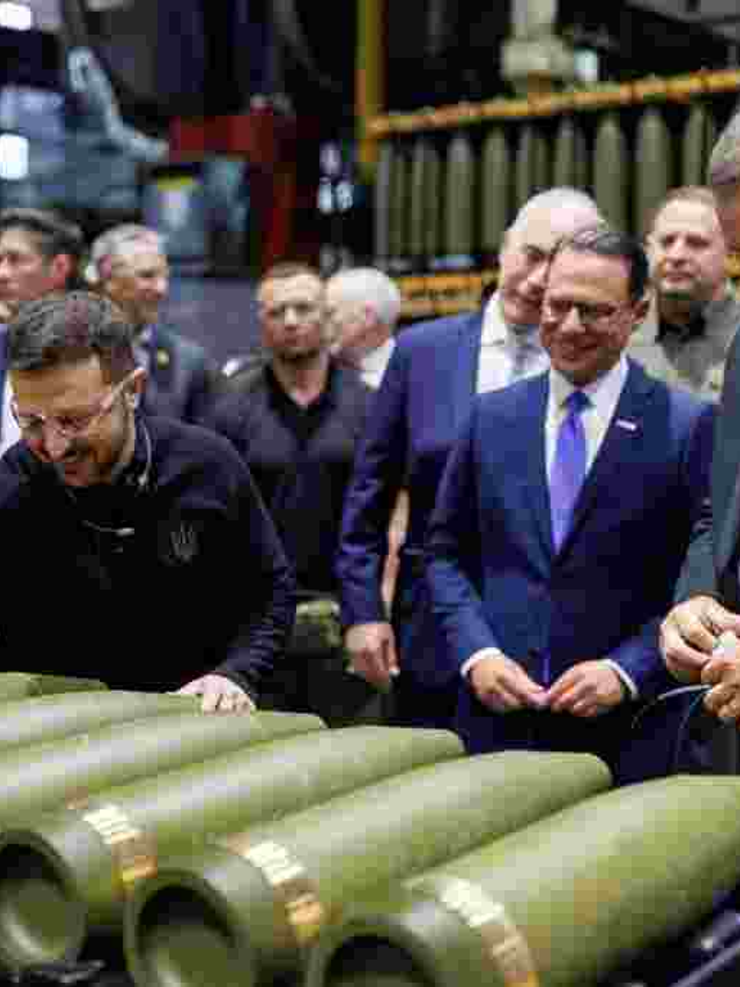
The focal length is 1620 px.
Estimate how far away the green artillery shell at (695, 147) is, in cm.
722.7
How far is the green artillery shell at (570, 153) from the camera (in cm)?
775.4
